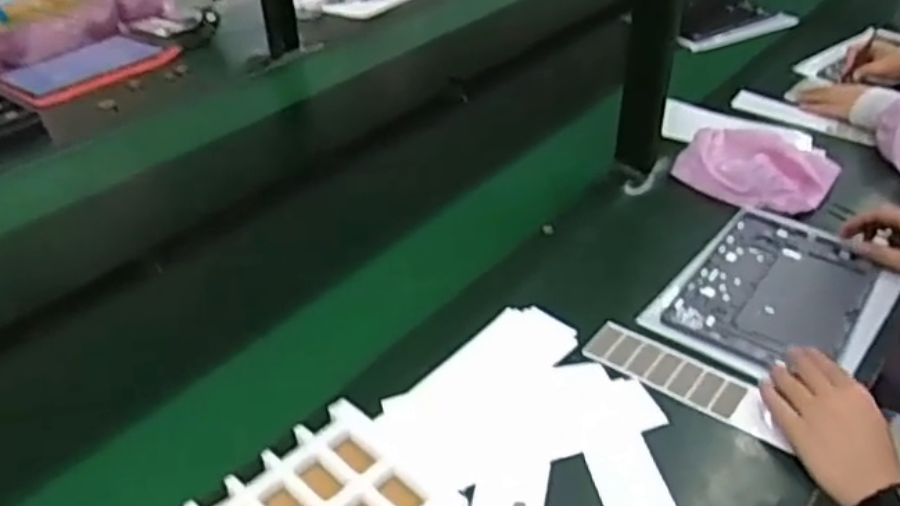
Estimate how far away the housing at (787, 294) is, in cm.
89.2
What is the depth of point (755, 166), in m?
1.050
